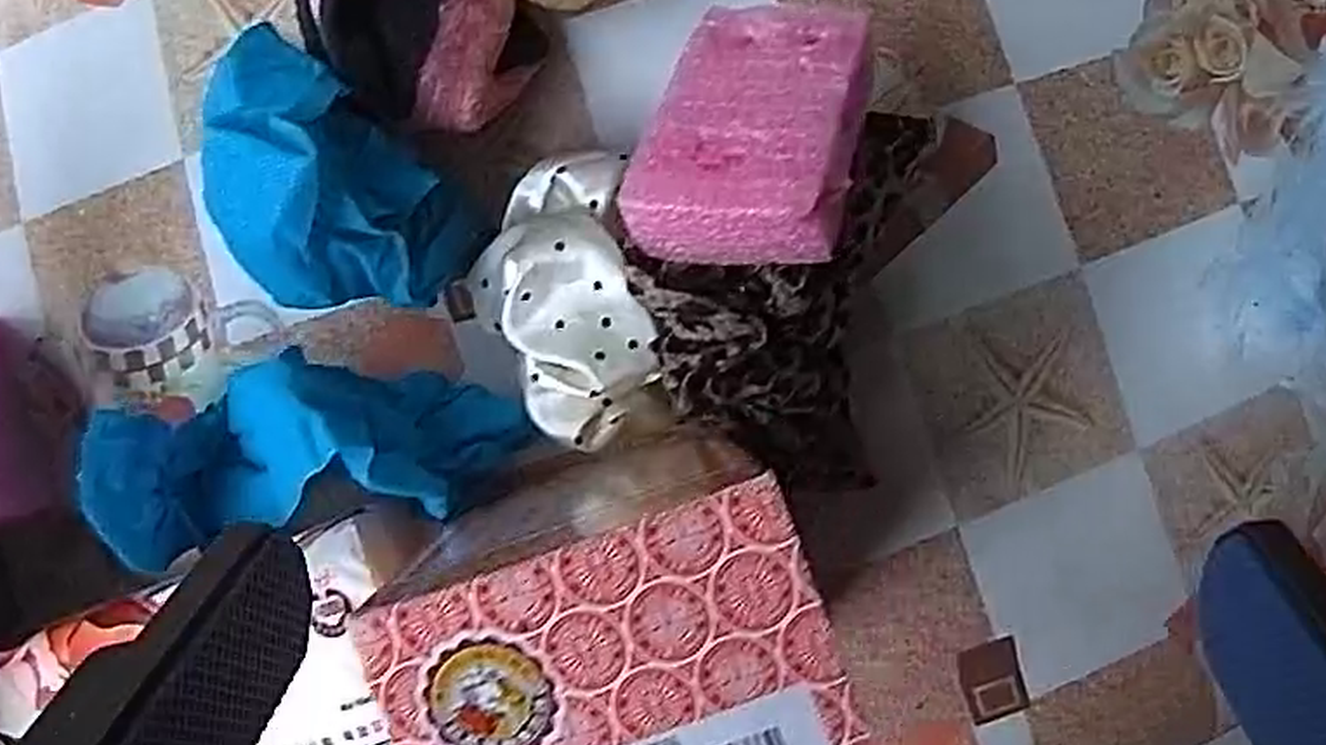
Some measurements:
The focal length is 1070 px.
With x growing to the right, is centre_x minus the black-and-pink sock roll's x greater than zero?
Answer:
yes
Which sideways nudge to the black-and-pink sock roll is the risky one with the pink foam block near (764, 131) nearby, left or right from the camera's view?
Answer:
right
